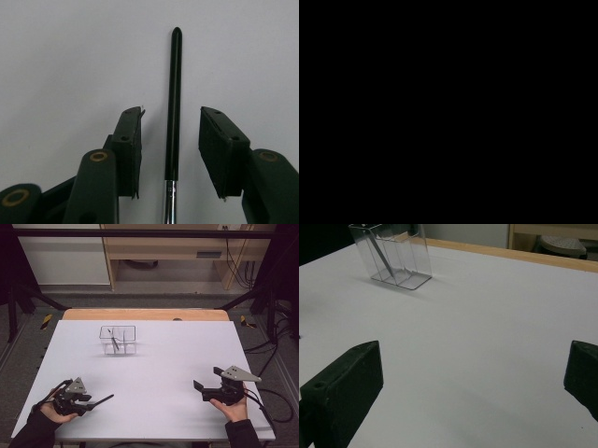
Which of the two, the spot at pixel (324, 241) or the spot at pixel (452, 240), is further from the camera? The spot at pixel (452, 240)
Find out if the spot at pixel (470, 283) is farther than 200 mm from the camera Yes
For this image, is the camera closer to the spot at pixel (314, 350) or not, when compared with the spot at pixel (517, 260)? Yes
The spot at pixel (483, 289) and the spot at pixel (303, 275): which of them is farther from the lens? The spot at pixel (303, 275)
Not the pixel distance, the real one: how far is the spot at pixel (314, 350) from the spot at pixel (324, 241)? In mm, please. 762 mm
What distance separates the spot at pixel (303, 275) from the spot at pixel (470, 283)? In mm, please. 397 mm
